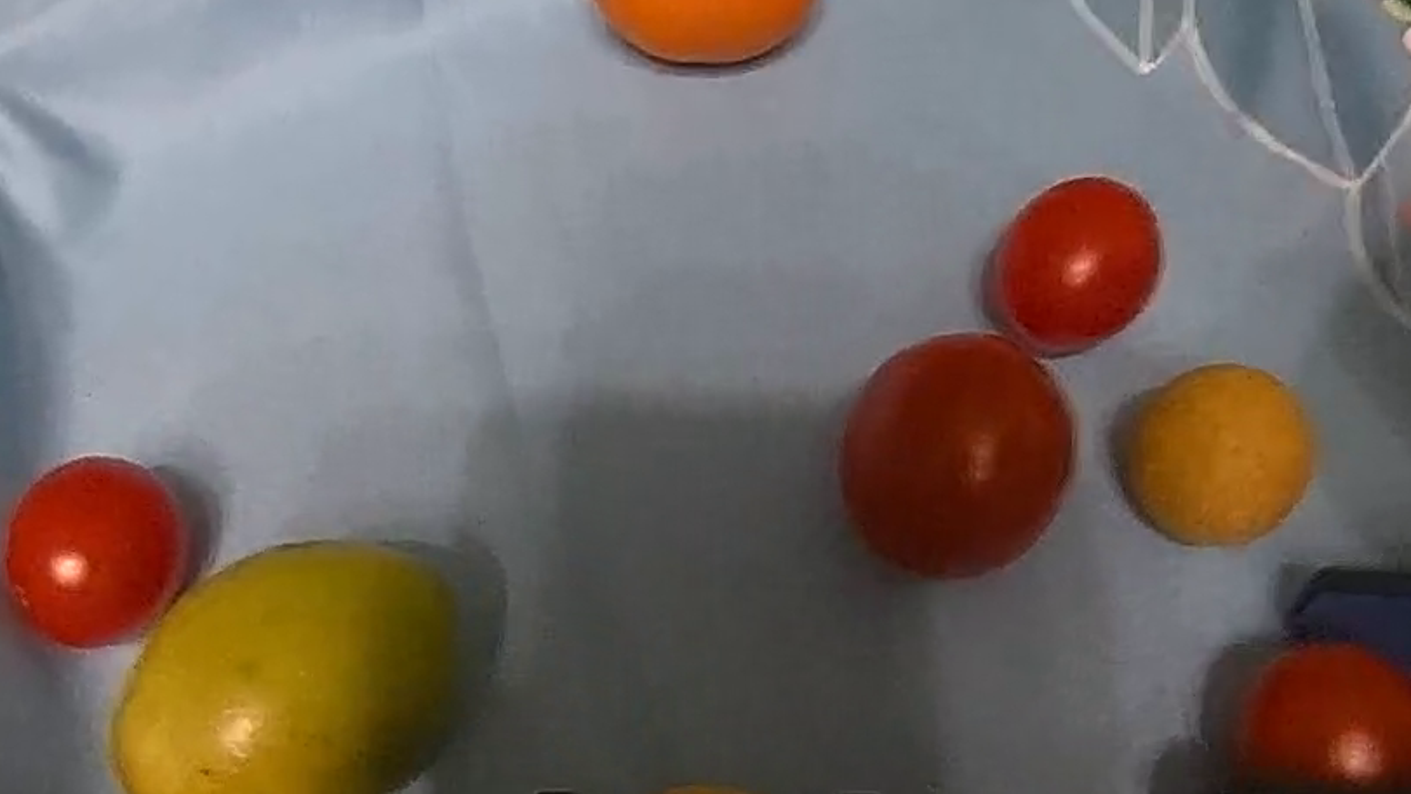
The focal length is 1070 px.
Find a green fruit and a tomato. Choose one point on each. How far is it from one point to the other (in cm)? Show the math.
Green fruit: pixel (291, 692), depth ≈ 11.1 cm
Tomato: pixel (959, 439), depth ≈ 12.7 cm
Gap in the image plane ≈ 8.1 cm
Depth gap = 12.7 - 11.1 = 1.6 cm
Straight-line distance = √(gap in the image plane² + depth gap²) = √(8.1² + 1.6²) = 8.3 cm
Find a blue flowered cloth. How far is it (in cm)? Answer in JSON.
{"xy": [147, 70], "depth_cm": 18.5}
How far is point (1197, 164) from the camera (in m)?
0.185
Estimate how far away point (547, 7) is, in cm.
20.5
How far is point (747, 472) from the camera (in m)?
0.155
